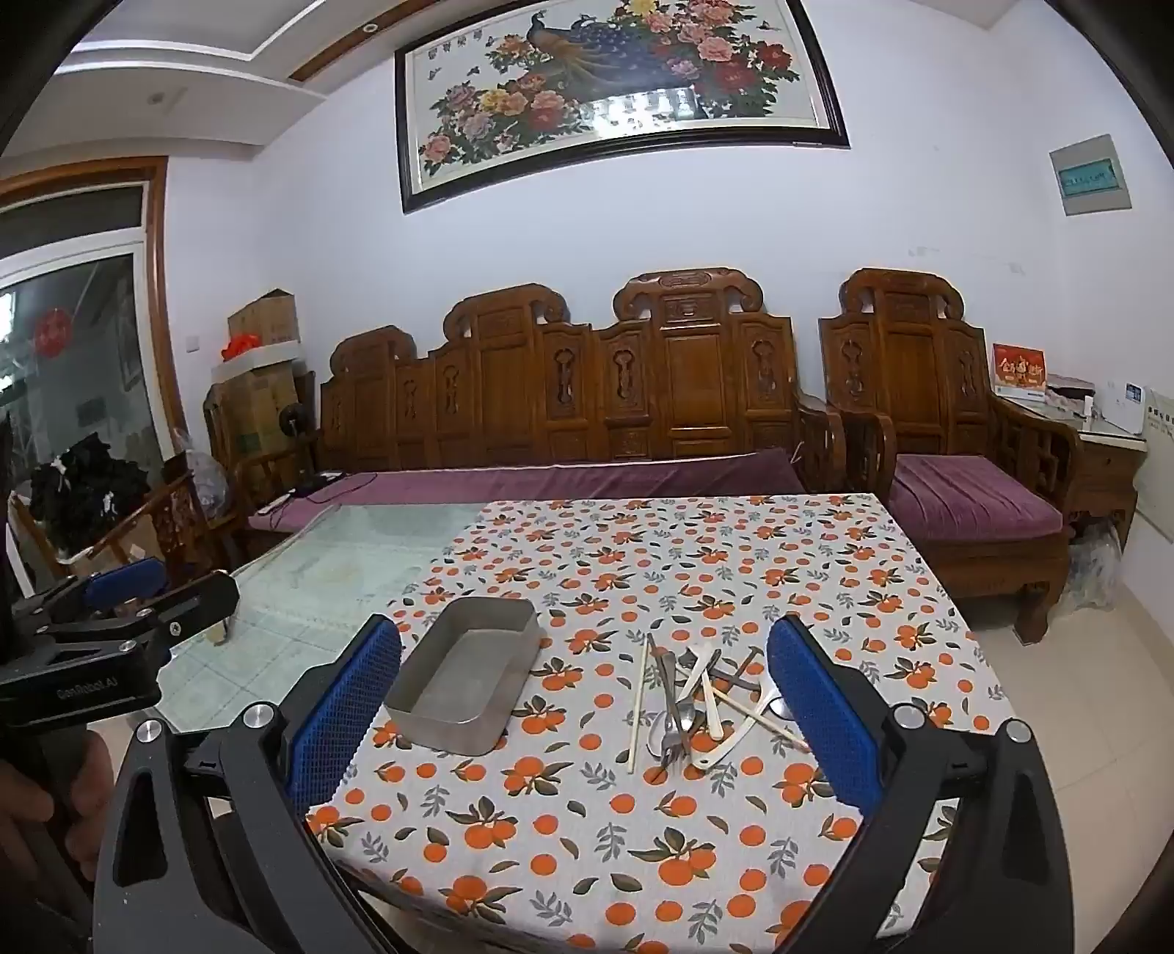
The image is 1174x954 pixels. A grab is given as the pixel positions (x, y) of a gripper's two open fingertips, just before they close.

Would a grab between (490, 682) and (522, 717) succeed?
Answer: Yes

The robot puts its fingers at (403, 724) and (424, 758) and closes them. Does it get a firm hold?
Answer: No

